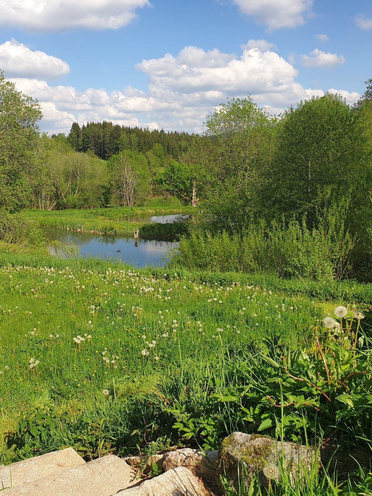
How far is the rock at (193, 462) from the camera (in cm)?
264.3
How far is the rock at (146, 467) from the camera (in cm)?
292.4
